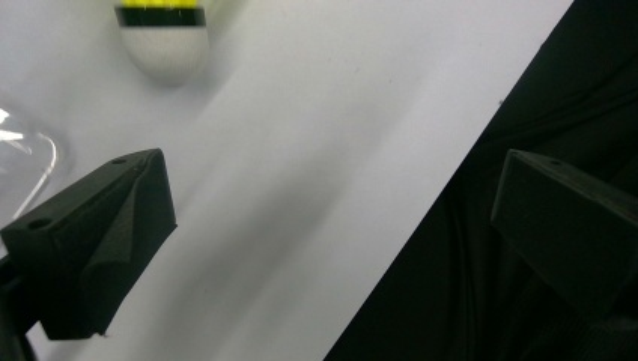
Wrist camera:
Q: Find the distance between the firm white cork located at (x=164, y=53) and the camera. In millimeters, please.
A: 102 mm.
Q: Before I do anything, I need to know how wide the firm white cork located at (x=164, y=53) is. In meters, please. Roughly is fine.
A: 0.02 m.
